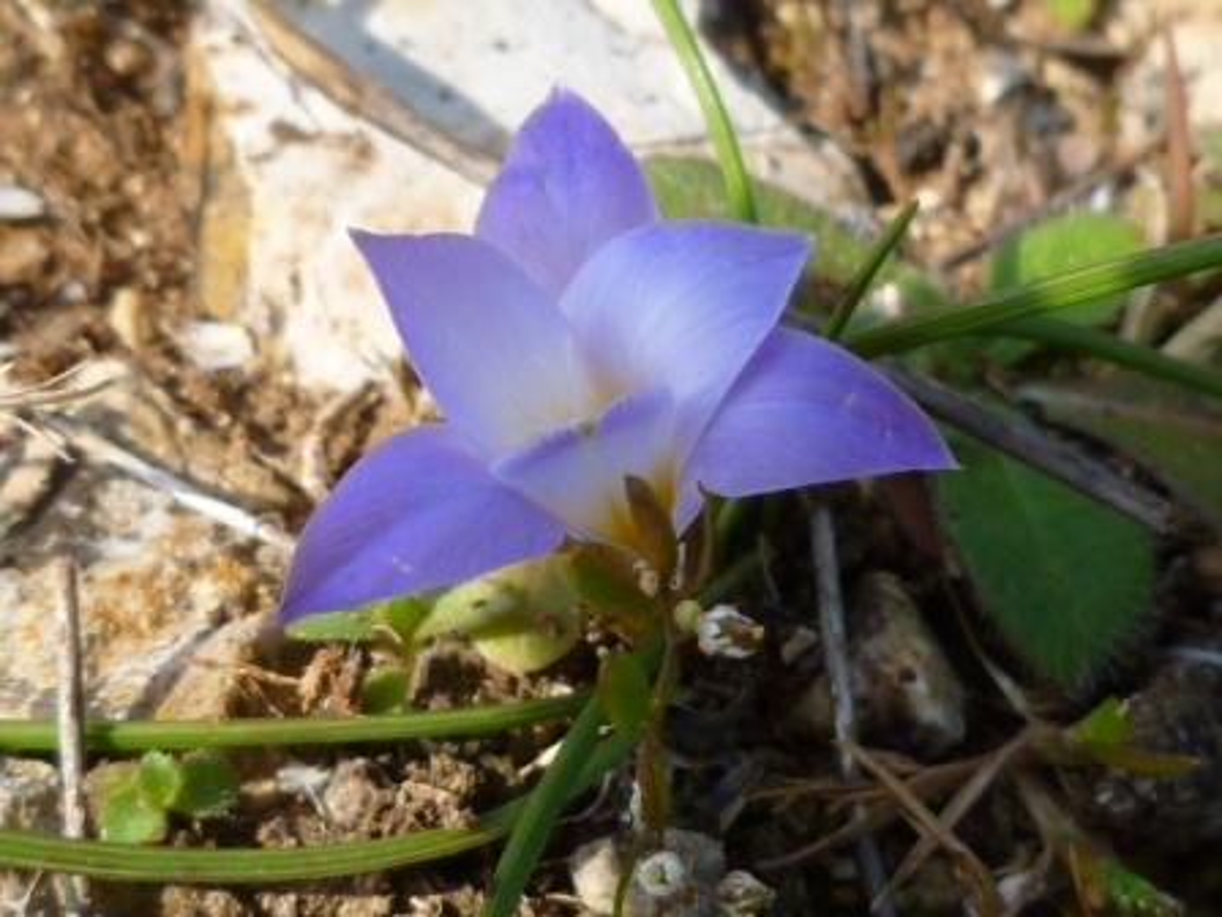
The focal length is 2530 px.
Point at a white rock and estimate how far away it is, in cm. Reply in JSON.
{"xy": [216, 345], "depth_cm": 15.5}
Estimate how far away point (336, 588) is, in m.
0.11
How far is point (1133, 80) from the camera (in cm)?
18.7
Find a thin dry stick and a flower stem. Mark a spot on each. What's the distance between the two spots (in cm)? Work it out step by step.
Thin dry stick: pixel (1037, 451), depth ≈ 13.8 cm
Flower stem: pixel (656, 743), depth ≈ 12.1 cm
Offset across the image ≈ 2.5 cm
Depth offset = 13.8 − 12.1 = 1.7 cm
Distance = √(offset across the image² + depth offset²) = √(2.5² + 1.7²) = 3.0 cm
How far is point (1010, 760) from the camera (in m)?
0.14
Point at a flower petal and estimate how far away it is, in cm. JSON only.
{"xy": [410, 525], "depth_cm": 11.0}
